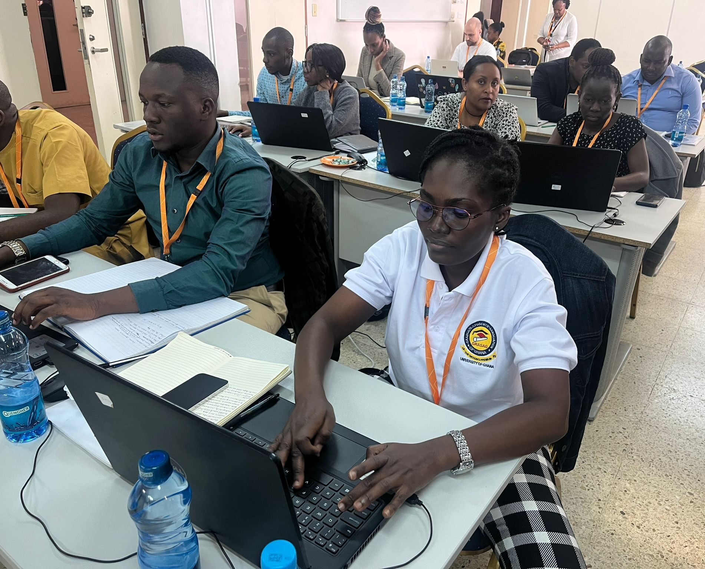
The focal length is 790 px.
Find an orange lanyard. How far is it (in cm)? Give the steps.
Position in the image: (457, 331)
Edges: (434, 401), (496, 235)
Apparent size = √((496 − 434)² + (401 − 235)²) = 177 px
Actual size ≈ 28.6 cm
Distance from the camera = focal length × actual size ÷ apparent size = 790 × 28.6 ÷ 177 = 127.6 cm
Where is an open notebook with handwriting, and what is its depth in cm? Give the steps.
Position in the image: (138, 326)
Edges: (22, 296), (248, 309)
Apparent size = √((248 − 22)² + (309 − 296)²) = 226 px
Actual size ≈ 38.6 cm
Distance from the camera = focal length × actual size ÷ apparent size = 790 × 38.6 ÷ 226 = 134.9 cm
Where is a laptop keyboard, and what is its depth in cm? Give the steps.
Position in the image: (327, 512)
Edges: (287, 472), (348, 539)
Apparent size = √((348 − 287)² + (539 − 472)²) = 91 px
Actual size ≈ 11.2 cm
Distance from the camera = focal length × actual size ÷ apparent size = 790 × 11.2 ÷ 91 = 97.2 cm
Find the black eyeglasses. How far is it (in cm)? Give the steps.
Position in the image: (447, 213)
Edges: (411, 209), (503, 206)
Apparent size = √((503 − 411)² + (209 − 206)²) = 92 px
Actual size ≈ 14.0 cm
Distance from the camera = focal length × actual size ÷ apparent size = 790 × 14.0 ÷ 92 = 120.2 cm
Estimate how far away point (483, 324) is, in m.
1.221
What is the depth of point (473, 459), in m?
1.039
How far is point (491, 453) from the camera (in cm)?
105.0
